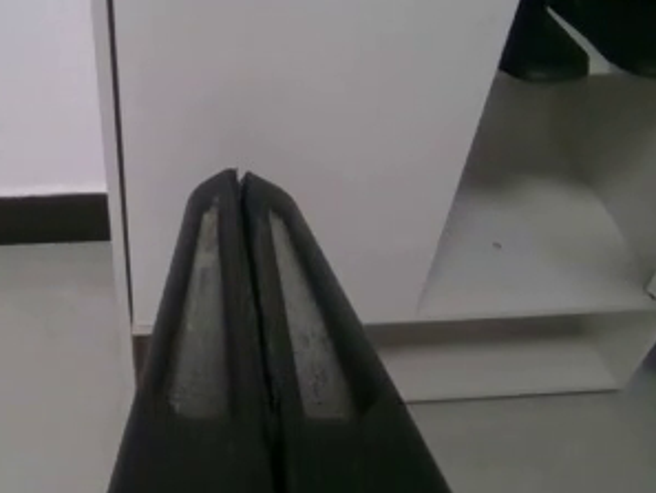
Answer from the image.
The spot at (58, 365) appears at a camera distance of 78 cm.
From the lens, the spot at (418, 385) is about 84 cm away.
Along the camera's viewing axis, the spot at (381, 281) is 67 cm out.
In this photo, of the spot at (597, 299) and the spot at (376, 27), the one closer to the camera is the spot at (376, 27).
distance from the spot at (579, 469) to the spot at (381, 281) is roughly 34 cm
